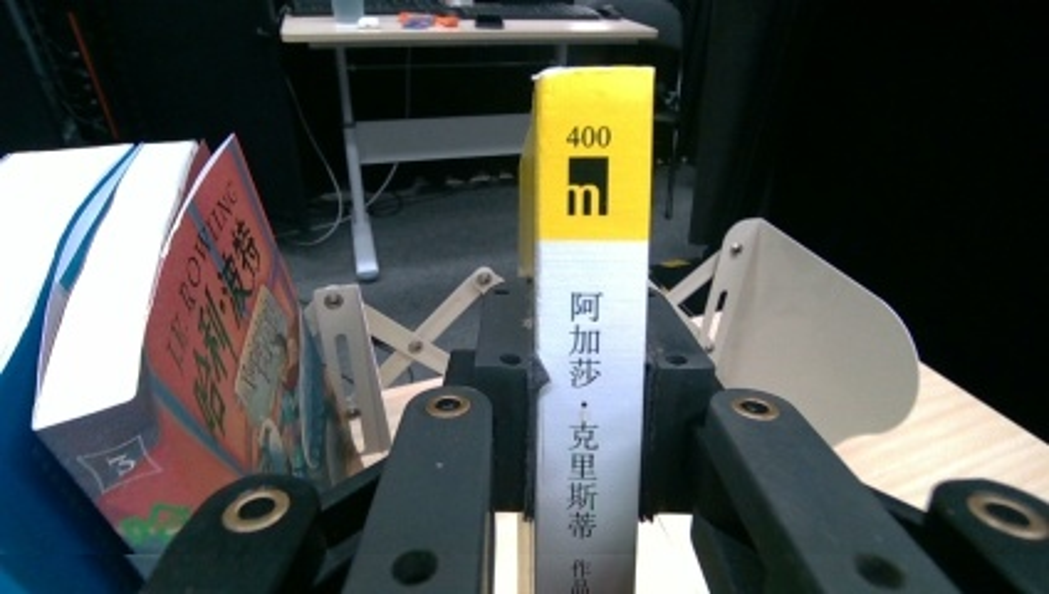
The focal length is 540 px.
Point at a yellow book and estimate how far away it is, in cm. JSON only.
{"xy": [587, 152], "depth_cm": 7.3}
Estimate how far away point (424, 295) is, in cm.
161.5
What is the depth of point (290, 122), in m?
1.560
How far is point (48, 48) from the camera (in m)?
1.442
